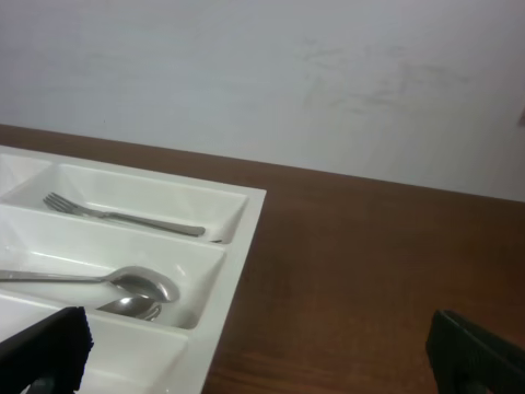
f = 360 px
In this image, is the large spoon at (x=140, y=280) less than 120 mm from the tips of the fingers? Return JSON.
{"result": false}
